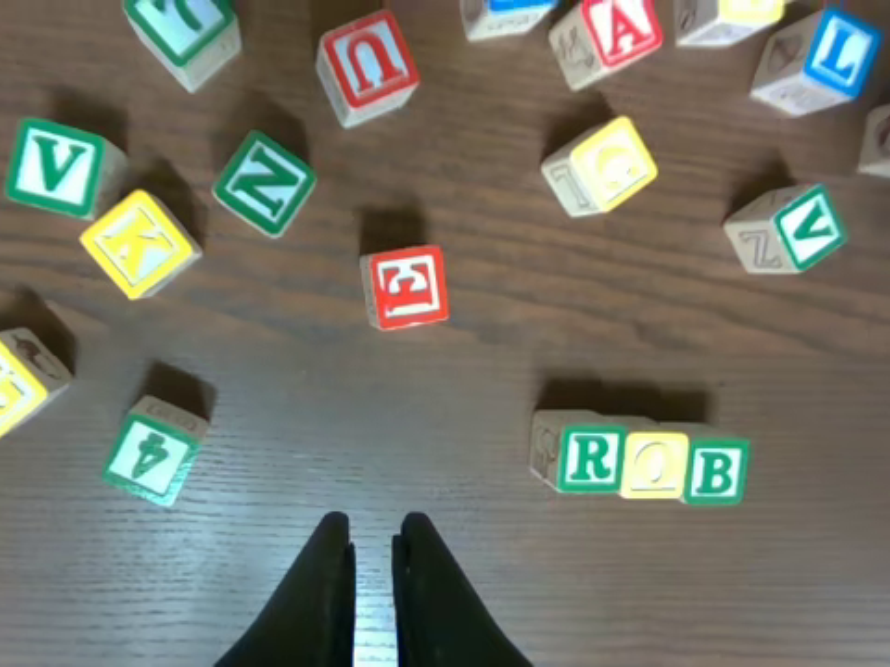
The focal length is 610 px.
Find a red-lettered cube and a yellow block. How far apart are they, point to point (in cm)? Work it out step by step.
Red-lettered cube: pixel (405, 278), depth ≈ 24.0 cm
Yellow block: pixel (139, 247), depth ≈ 22.4 cm
Offset across the image ≈ 10.0 cm
Depth offset = 24.0 - 22.4 = 1.6 cm
Straight-line distance = √(offset across the image² + depth offset²) = √(10.0² + 1.6²) = 10.1 cm
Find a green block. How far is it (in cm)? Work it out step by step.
Position in the image: (264, 186)
Opposite edges: (232, 161), (299, 208)
Size in pixels = √((299 - 232)² + (208 - 161)²) = 82 px
Physical size ≈ 3.0 cm
Depth = focal length · physical size / size in pixels = 610 · 3.0 / 82 = 22.3 cm
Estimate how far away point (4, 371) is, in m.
0.220
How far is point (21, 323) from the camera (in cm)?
24.8
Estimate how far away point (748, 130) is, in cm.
28.8
